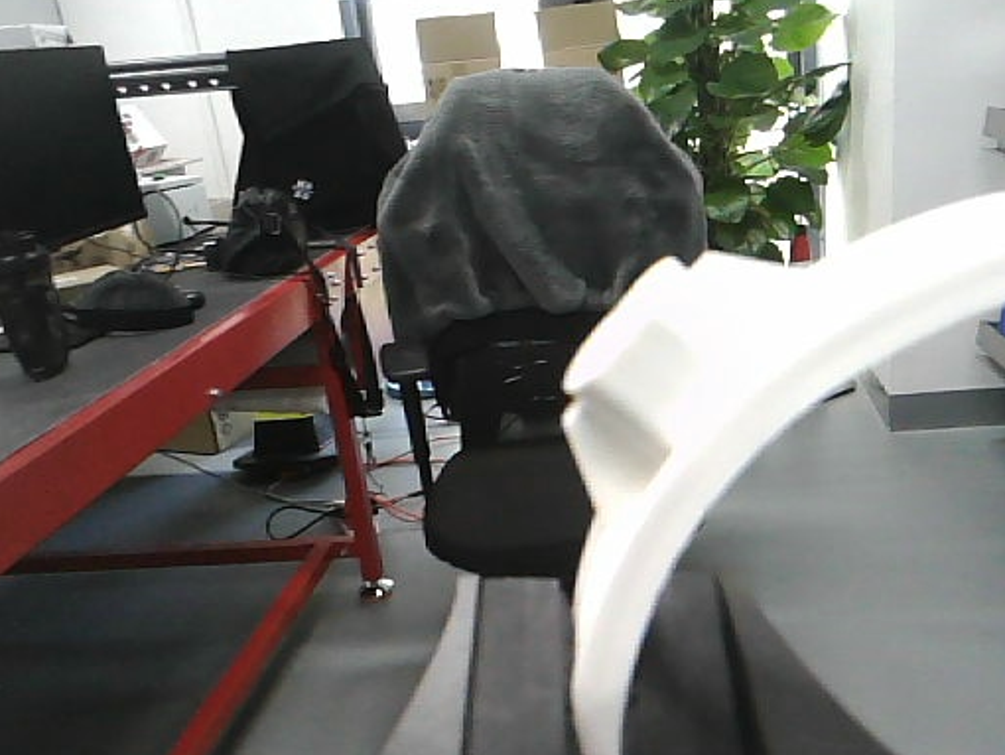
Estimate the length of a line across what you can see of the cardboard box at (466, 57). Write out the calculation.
True span ≈ 23.7 cm
Endpoints: (423, 63), (499, 53)
Span in pixels = √((499 - 423)² + (63 - 53)²) = 77 px
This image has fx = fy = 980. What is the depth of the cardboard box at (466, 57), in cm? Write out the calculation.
Depth = focal length × true span / span in pixels = 980 × 23.7 / 77 = 301.6 cm
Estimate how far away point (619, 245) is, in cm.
189.1
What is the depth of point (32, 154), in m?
1.561
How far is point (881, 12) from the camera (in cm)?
243.7
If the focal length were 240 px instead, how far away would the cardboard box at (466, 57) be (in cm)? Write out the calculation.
Depth = focal length × true span / span in pixels = 240 × 23.7 / 77 = 73.9 cm
